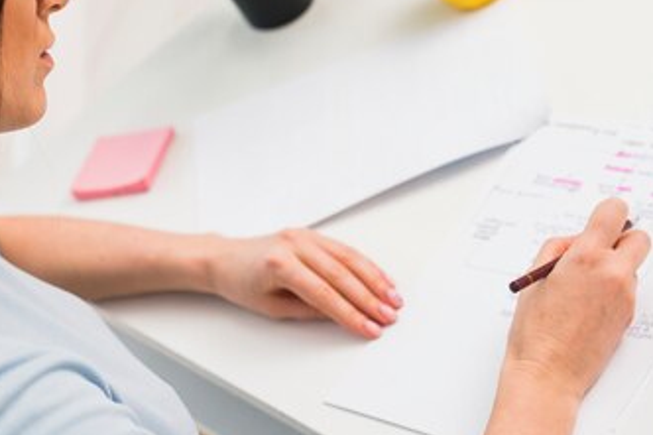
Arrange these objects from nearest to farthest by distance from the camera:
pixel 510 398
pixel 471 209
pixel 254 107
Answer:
pixel 510 398 < pixel 471 209 < pixel 254 107

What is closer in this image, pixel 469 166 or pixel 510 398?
pixel 510 398

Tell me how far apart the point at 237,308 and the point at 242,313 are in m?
0.01

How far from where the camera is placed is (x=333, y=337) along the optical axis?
114cm

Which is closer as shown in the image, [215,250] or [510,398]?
[510,398]

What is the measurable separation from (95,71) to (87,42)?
0.09 meters

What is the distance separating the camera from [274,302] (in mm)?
1168

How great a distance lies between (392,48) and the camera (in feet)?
4.74

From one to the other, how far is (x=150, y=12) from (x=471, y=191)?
1.86 meters

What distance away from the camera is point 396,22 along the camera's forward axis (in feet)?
4.85

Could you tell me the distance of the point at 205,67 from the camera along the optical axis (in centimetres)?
156

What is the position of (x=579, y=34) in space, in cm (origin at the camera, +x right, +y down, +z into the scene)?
(26, -19, 134)

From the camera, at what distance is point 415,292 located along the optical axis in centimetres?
114

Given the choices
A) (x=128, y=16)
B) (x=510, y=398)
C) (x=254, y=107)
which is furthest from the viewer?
(x=128, y=16)

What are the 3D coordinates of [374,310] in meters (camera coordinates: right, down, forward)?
(0.04, 0.08, 1.12)

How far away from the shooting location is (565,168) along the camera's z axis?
119 cm

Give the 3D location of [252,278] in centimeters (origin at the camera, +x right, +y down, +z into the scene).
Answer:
(-7, 5, 116)

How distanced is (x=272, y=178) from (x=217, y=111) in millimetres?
163

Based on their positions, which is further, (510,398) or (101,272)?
(101,272)

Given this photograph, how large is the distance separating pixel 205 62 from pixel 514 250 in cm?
58

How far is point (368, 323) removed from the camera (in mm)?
1114

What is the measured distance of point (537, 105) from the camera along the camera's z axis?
4.08 feet

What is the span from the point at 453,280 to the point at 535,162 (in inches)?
6.0
